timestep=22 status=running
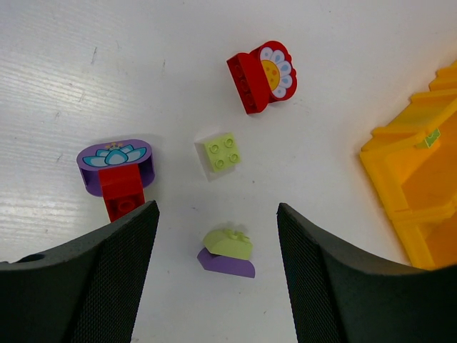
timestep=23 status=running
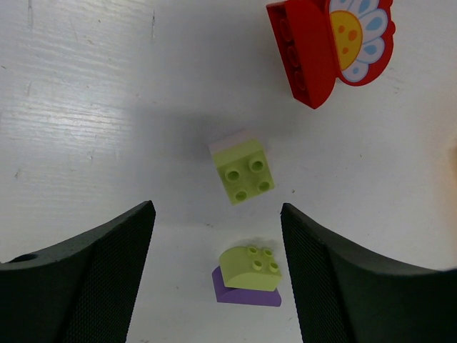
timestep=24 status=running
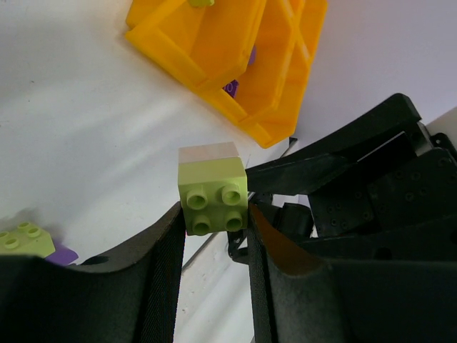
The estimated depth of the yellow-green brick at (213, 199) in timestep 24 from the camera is 5 inches.
